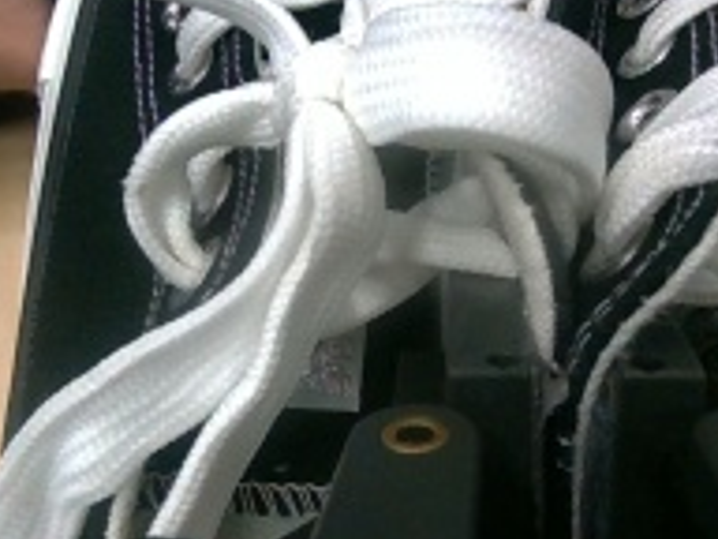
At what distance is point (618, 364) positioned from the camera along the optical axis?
81 millimetres

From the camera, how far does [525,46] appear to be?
0.083 meters

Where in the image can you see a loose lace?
(132, 443)

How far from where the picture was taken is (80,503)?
9.4cm

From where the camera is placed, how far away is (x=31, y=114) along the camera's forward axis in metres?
0.452

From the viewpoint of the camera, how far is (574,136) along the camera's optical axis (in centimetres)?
8.4

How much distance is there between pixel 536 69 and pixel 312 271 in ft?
0.104

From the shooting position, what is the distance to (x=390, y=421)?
0.253ft

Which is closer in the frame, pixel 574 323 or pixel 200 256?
pixel 574 323

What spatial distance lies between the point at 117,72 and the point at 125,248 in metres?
0.030

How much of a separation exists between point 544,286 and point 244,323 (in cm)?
3.3

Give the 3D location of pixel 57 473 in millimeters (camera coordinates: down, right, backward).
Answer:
(22, -32, -93)

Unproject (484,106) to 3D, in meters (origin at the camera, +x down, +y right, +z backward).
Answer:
(-0.017, 0.013, -0.082)

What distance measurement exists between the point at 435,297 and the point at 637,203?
2.7 centimetres

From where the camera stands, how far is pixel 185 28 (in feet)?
0.467

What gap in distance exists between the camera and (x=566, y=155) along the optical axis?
0.274 feet

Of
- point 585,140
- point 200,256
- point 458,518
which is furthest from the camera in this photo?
point 200,256

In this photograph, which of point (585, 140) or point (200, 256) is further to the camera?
point (200, 256)
